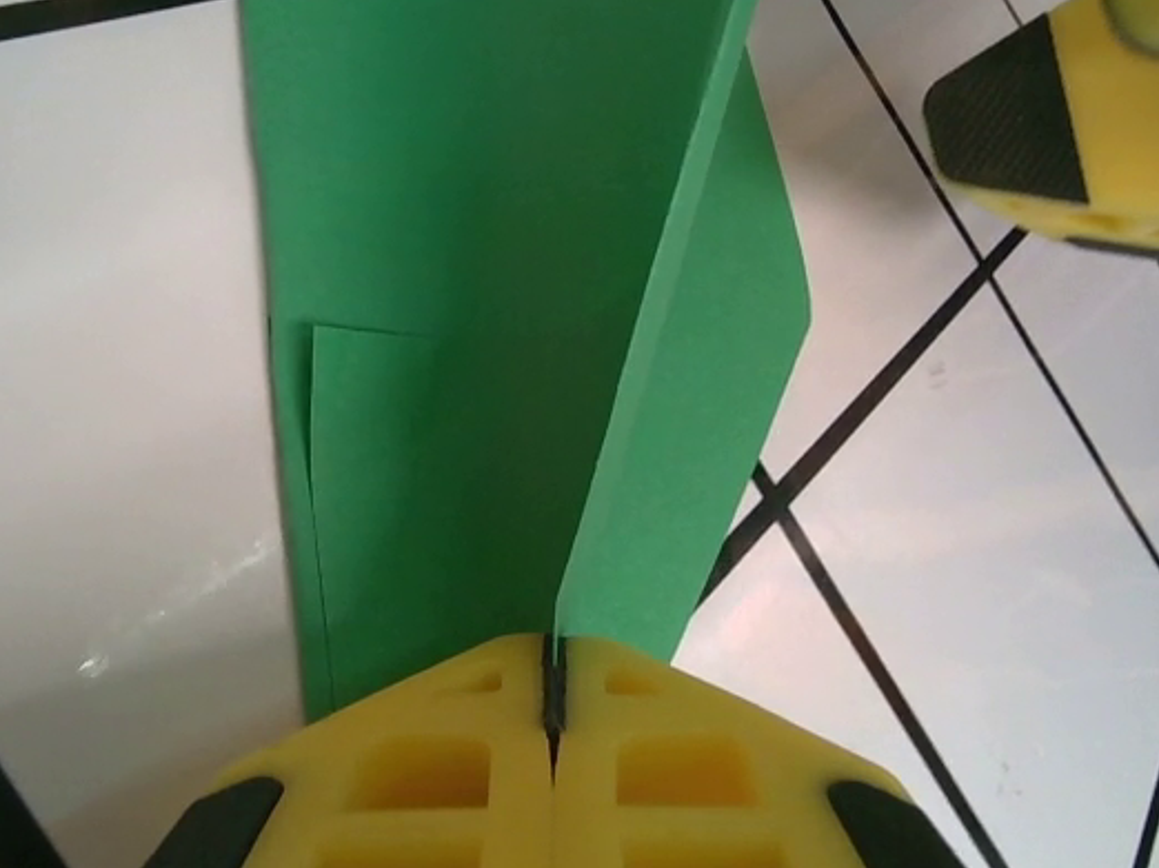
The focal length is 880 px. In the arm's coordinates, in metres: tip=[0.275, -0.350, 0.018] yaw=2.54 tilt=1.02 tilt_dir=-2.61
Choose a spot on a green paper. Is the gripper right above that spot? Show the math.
Green paper: pixel (480, 225)
Where the gripper would land: (504, 687)
Gap right in the picture ≈ -0.008 m
Gap up in the picture ≈ 0.058 m
Picture right, in the arm's axes = (cos(yaw), sin(yaw)) = (cos(2.54), sin(2.54)) = (-0.824, 0.566)
Picture up, in the arm's axes = (-sin(yaw), cos(yaw)) = (-0.566, -0.824)
Move = gap right × picture right + gap up × picture up = -0.008 × (-0.824, 0.566) + 0.058 × (-0.566, -0.824) = (-0.026, -0.052) m
New position = tip + move = (0.275, -0.350) + (-0.026, -0.052) = (0.249, -0.402) m
Distance to move = √((-0.026)² + (-0.052)²) = 0.058 m
Lined up (within 0.02 m)? 0.058 ≥ 0.02, so no
